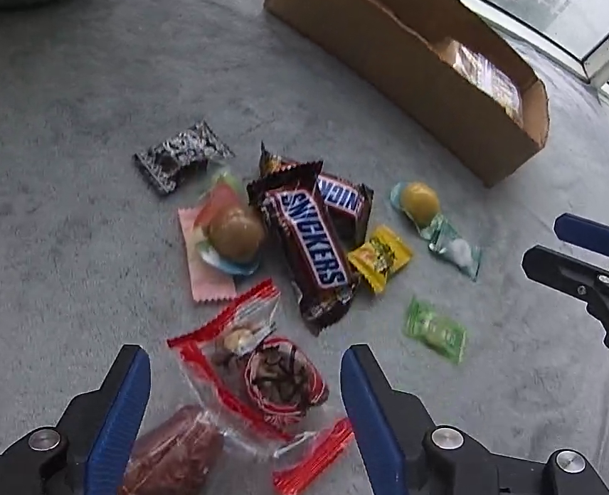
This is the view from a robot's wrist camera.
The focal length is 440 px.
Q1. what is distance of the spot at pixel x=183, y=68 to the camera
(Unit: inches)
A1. 10.0in

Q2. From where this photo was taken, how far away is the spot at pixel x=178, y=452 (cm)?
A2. 13.2cm

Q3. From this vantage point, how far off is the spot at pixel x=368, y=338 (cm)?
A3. 22.8cm

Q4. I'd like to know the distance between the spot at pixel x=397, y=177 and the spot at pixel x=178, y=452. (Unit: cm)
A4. 22.8cm

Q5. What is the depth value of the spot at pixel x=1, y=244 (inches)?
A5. 6.3in

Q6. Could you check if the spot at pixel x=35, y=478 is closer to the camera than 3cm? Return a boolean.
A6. false

